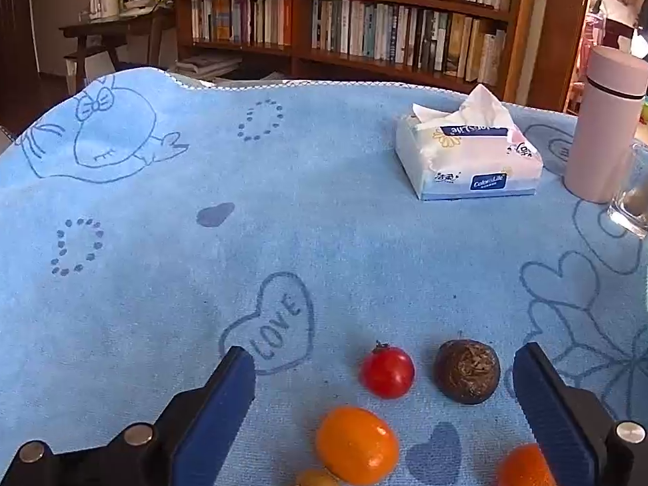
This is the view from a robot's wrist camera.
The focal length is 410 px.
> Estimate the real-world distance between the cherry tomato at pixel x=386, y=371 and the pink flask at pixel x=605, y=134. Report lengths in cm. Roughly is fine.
31 cm
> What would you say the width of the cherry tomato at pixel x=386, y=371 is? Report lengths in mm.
30 mm
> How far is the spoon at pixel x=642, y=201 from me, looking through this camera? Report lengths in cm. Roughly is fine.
35 cm
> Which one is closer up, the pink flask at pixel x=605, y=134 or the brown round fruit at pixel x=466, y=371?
The brown round fruit
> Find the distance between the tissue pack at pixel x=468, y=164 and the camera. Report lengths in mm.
353 mm
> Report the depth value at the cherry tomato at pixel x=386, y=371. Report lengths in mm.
211 mm
